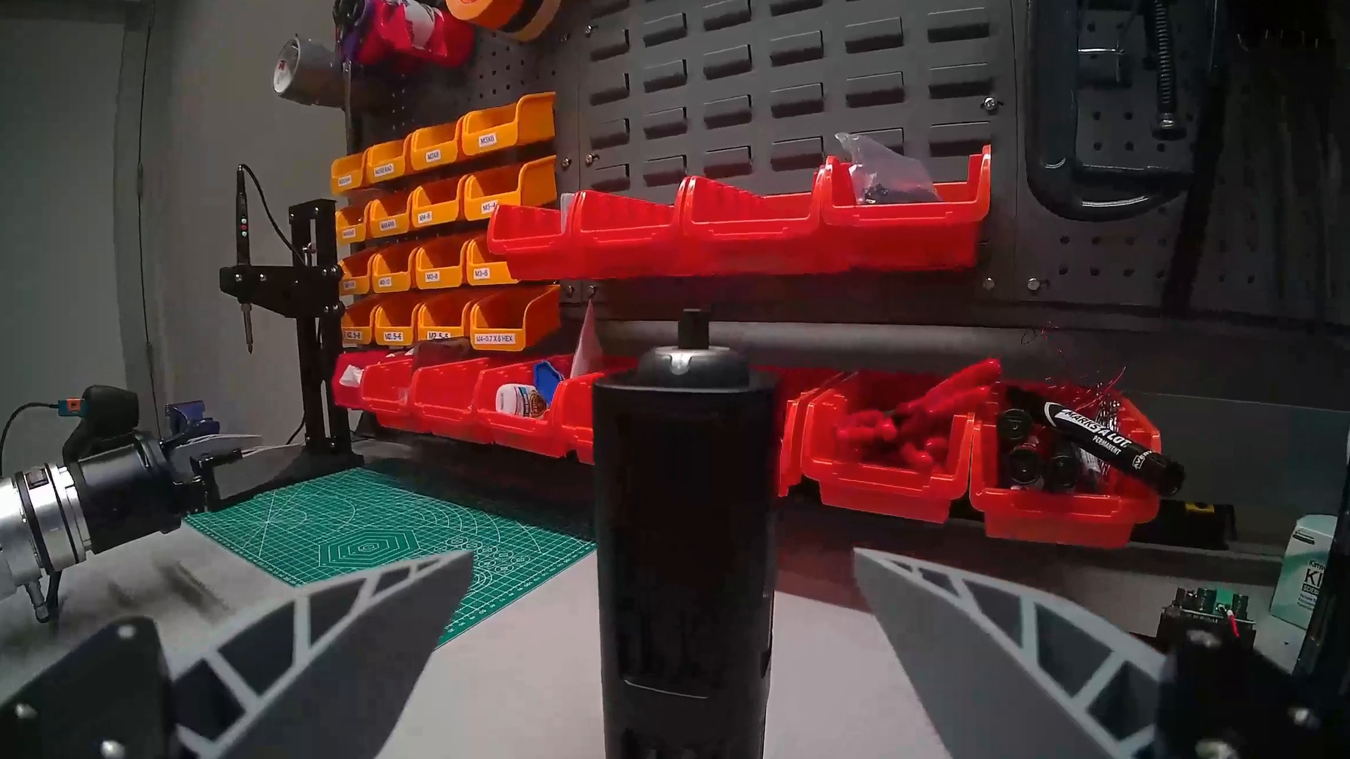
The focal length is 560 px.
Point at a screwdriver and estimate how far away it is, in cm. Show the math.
Location: (681, 632)
Edge pixels: (599, 615), (773, 615)
Apparent size = 773 - 599 = 174 px
Actual size ~ 5.6 cm
Distance = focal length * actual size / apparent size = 560 * 5.6 / 174 = 18.0 cm
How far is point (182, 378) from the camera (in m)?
1.732
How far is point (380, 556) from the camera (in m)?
0.490
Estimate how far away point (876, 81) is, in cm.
47.6
